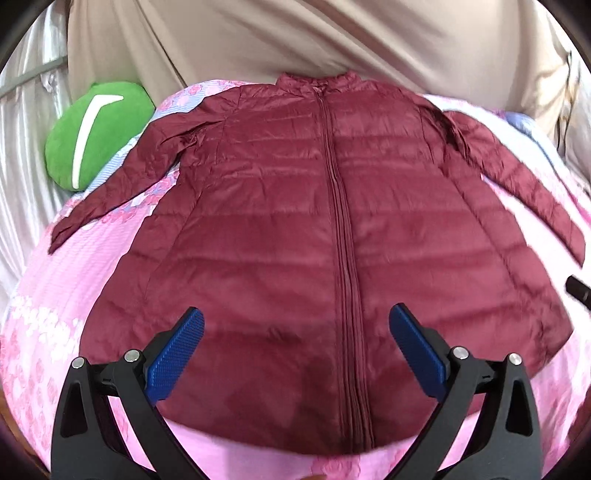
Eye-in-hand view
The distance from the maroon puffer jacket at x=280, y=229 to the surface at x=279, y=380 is 12.7cm.
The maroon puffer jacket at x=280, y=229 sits 20.5cm from the camera.
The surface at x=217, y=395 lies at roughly 11.6cm from the camera.
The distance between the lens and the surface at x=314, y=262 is 17.8cm.
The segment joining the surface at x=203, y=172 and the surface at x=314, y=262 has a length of 24.1cm.
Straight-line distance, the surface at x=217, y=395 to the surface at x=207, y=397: 0.8cm.
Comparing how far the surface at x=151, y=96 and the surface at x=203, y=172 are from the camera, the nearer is the surface at x=203, y=172.
